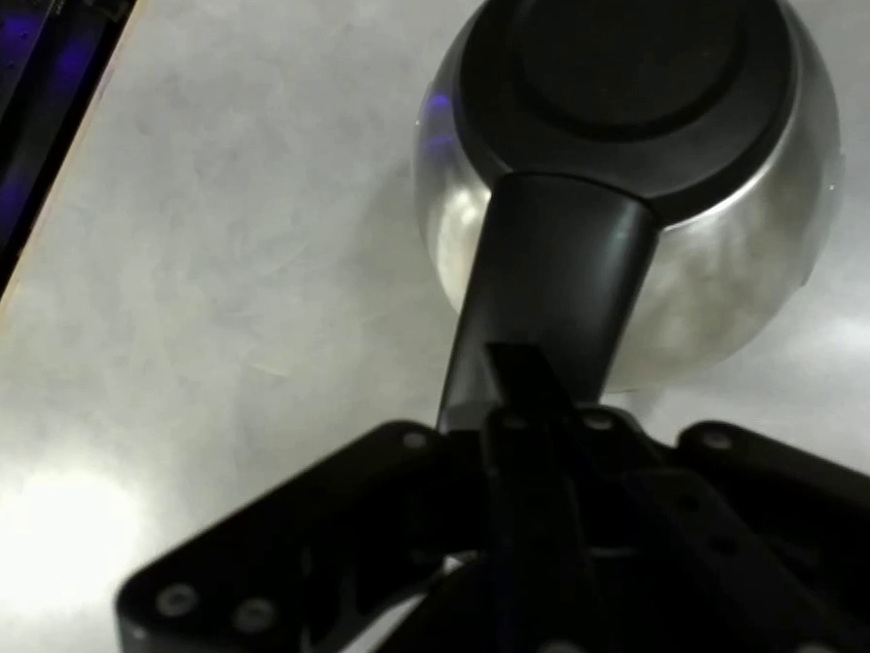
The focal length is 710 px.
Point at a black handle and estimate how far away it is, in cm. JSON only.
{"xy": [560, 260], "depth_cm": 17.5}
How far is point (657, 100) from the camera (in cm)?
17.5
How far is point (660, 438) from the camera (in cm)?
37.9
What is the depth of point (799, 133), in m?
0.18
